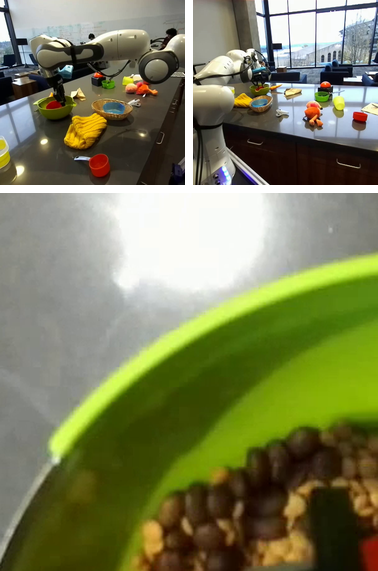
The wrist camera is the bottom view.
The picture puts the point at 295,198 at a depth of 0.24 metres.
The point at 137,226 is at a depth of 0.25 metres.
The distance between the lens and the point at 346,509 is 0.15 metres.
Checking the point at 33,269 against the point at 166,555, the farther from the camera turns out to be the point at 33,269.
